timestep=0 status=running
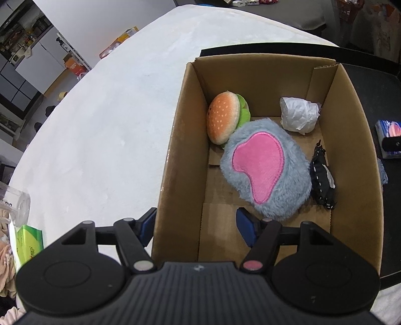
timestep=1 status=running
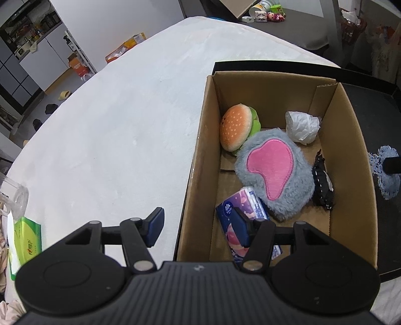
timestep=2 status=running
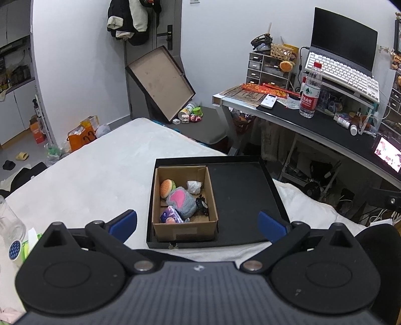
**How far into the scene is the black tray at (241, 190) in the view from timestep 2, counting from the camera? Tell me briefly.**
Close to 62.2 centimeters.

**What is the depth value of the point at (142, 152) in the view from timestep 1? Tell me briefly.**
29.4 centimeters from the camera.

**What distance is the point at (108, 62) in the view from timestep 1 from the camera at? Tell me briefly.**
It's about 102.5 centimeters away.

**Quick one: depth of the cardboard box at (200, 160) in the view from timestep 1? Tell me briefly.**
I'd estimate 14.9 centimeters.

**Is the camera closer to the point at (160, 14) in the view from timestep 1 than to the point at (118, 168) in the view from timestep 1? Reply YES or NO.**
NO

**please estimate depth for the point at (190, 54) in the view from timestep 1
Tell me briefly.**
It's 40.7 centimeters away.

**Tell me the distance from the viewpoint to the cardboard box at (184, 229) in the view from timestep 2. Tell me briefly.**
Estimated at 42.0 centimeters.

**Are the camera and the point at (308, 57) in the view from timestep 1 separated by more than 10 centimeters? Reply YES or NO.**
YES

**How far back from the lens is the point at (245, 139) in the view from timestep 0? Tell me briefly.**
It's roughly 14.7 centimeters from the lens.

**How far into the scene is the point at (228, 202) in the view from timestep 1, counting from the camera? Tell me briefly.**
Approximately 17.4 centimeters.

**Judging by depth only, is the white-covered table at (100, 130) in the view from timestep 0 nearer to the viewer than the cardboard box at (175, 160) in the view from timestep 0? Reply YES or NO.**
NO

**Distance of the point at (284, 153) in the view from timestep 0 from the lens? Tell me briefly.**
Looks like 12.4 centimeters.

